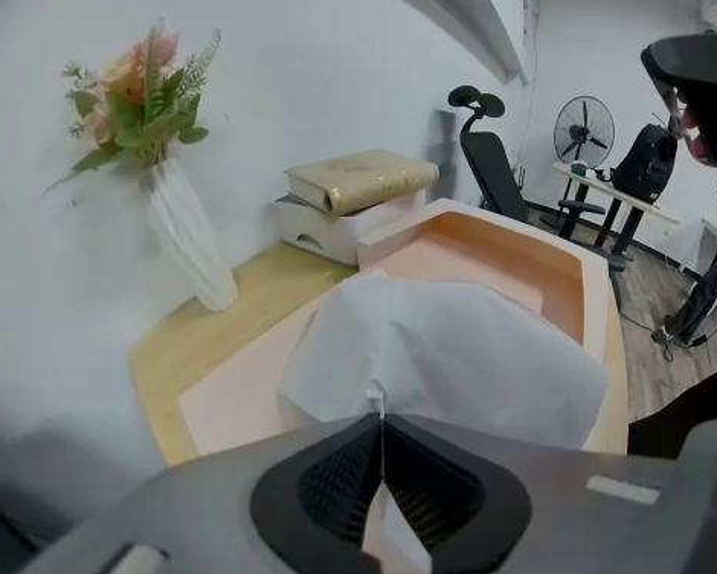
The distance from the camera to pixel (261, 185) is 40.1cm.
The distance from the camera to pixel (417, 103) is 65.7cm.
The distance from the camera to pixel (524, 171) is 176.8cm.
The distance from the camera to pixel (196, 354) is 26.8cm.
The distance from the camera to pixel (520, 232) is 30.8cm.
